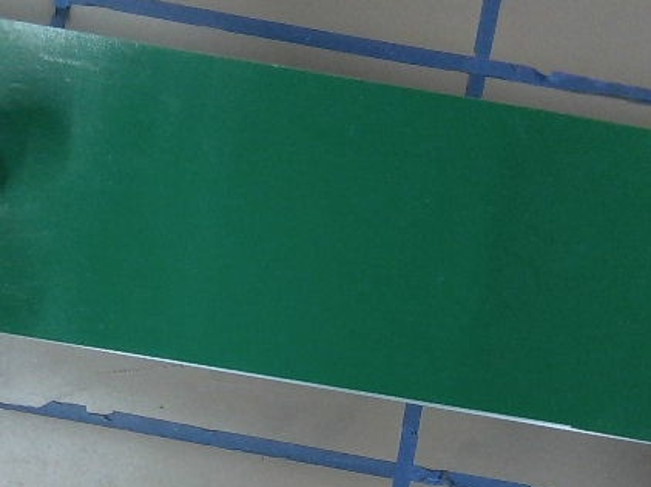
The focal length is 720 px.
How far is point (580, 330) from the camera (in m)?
0.35
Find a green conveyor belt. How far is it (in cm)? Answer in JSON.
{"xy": [218, 213], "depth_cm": 35.1}
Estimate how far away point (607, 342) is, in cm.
35.1
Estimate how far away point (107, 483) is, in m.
0.43
